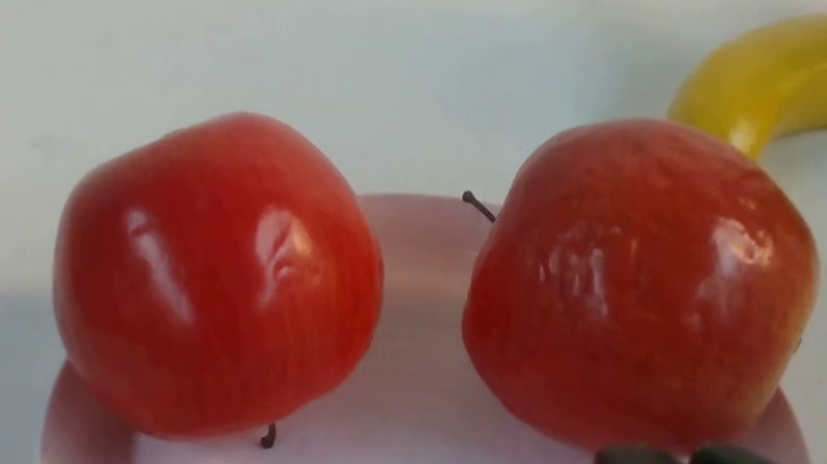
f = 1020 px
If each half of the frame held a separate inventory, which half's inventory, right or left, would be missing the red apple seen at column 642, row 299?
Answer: left
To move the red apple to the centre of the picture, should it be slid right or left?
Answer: left
